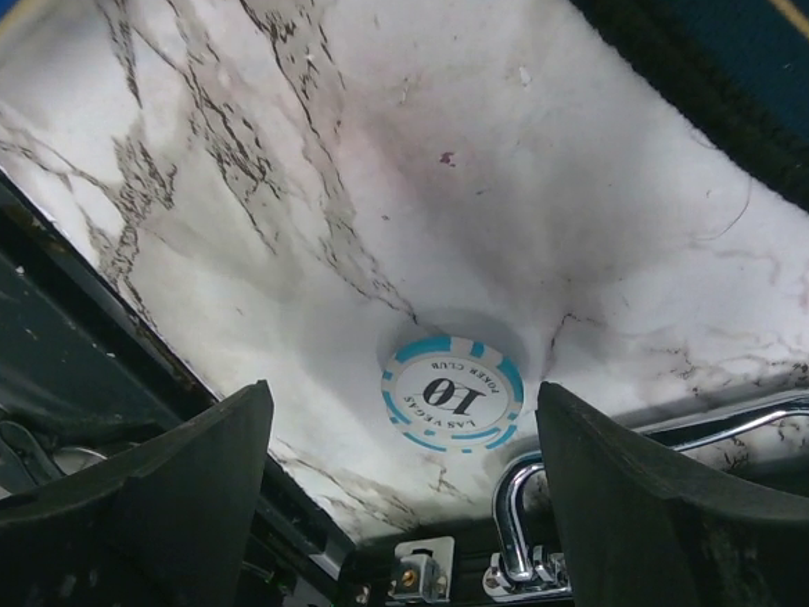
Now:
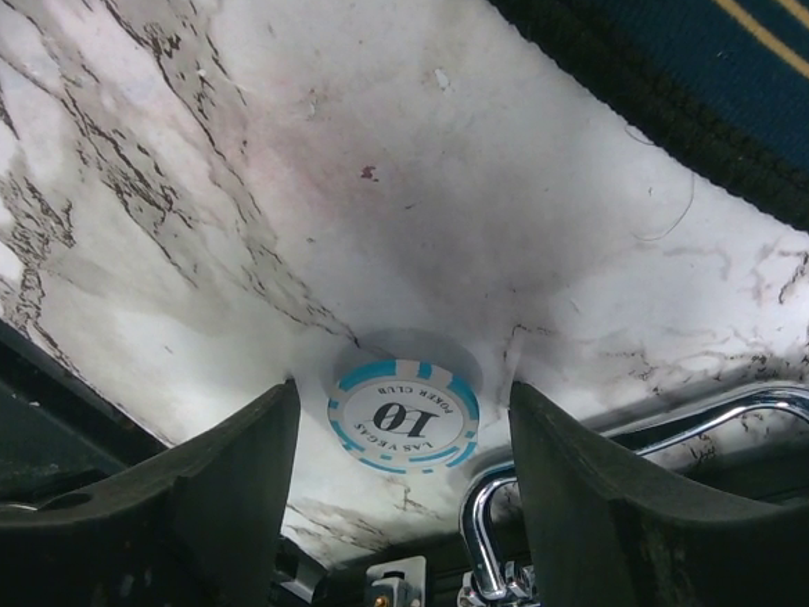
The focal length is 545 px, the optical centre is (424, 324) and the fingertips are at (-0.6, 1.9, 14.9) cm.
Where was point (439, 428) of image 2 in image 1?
[484, 408]
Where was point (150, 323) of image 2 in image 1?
[227, 285]
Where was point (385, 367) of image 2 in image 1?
[441, 343]
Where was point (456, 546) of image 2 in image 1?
[484, 530]
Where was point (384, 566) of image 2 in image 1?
[413, 543]
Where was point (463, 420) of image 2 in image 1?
[507, 401]
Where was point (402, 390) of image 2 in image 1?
[454, 366]
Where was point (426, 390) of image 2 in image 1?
[477, 368]
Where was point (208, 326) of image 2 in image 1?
[280, 292]
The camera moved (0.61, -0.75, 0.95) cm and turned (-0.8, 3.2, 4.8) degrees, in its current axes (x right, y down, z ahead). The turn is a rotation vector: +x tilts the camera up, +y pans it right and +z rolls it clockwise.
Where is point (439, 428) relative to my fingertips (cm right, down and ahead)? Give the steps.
In image 1: (484, 408)
Lens distortion: small
Corrected for the turn = (484, 408) rotated by (0.8, -3.2, -4.8) degrees = (460, 396)
Disparity in y = 396 - 428 = -32 px
Pixels from centre = 396 - 324 = 72 px
Depth = (focal length * move down - pixels from centre * move ahead) / disparity = (545 * (-0.75) - 72 * 0.95) / (-32) = (-408.75 - 68.4) / (-32) = -477.15 / (-32) = 14.9 cm
Right of the camera = (x - centre x) * depth / focal length = (439 - 424) * 14.9 / 545 = 0.4 cm
Down from the camera = (y - centre y) * depth / focal length = (428 - 324) * 14.9 / 545 = 2.8 cm
Offset = (right, down, depth) - fingertips = (0.4, 2.8, 14.9) - (-0.6, 1.9, 14.9) = (1.0, 0.9, 0.0) cm
If I closed now, would that point be between the fingertips? yes
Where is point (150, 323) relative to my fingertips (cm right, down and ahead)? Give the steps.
In image 1: (227, 285)
Lens distortion: small
Corrected for the turn = (227, 285) rotated by (0.8, -3.2, -4.8) degrees = (189, 295)
Disparity in x = 189 - 150 = 39 px
Pixels from centre = 189 - 424 = -235 px
Depth = (focal length * move right - pixels from centre * move ahead) / disparity = (545 * 0.61 - (-235) * 0.95) / 39 = (332.45 - (-223.25)) / 39 = 555.7 / 39 = 14.2 cm
Right of the camera = (x - centre x) * depth / focal length = (150 - 424) * 14.2 / 545 = -7.1 cm
Down from the camera = (y - centre y) * depth / focal length = (323 - 324) * 14.2 / 545 = 0.0 cm
Offset = (right, down, depth) - fingertips = (-7.1, 0.0, 14.2) - (-0.6, 1.9, 14.9) = (-6.5, -1.9, -0.7) cm
If I closed now, would that point be between the fingertips? no
